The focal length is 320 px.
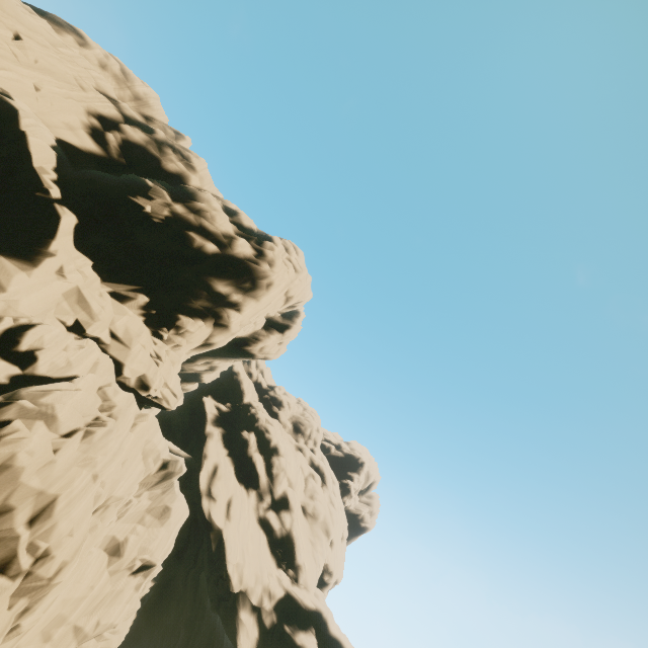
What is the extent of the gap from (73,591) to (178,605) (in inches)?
408

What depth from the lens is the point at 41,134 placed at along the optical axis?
55.9 feet

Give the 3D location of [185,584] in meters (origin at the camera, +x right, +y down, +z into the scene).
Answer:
(-10.24, 19.31, 24.00)

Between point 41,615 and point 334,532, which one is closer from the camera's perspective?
point 41,615

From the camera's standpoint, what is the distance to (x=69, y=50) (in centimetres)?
2545

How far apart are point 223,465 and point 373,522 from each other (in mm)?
51785

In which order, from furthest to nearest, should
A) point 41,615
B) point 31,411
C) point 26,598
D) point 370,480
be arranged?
point 370,480
point 41,615
point 26,598
point 31,411

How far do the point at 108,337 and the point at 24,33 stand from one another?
21371 millimetres

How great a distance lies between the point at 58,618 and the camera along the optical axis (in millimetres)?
15250

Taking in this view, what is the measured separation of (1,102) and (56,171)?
3504 mm

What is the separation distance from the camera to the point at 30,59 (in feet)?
67.5

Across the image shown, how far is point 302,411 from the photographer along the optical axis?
54.6 m

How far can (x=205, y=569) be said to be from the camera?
25.2m

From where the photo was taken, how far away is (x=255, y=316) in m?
26.2

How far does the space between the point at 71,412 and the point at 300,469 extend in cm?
3277

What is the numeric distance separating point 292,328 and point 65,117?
2365 cm

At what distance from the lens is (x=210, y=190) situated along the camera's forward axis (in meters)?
30.0

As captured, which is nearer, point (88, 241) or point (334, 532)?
point (88, 241)

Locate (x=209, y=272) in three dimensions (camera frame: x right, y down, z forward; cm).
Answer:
(-774, -344, 2183)

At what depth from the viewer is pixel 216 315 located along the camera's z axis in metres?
22.5

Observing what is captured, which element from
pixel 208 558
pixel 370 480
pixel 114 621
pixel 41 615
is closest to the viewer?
pixel 41 615

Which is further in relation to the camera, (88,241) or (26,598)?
(88,241)

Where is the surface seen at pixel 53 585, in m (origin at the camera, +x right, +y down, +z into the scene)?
(-10.59, 10.23, 12.66)
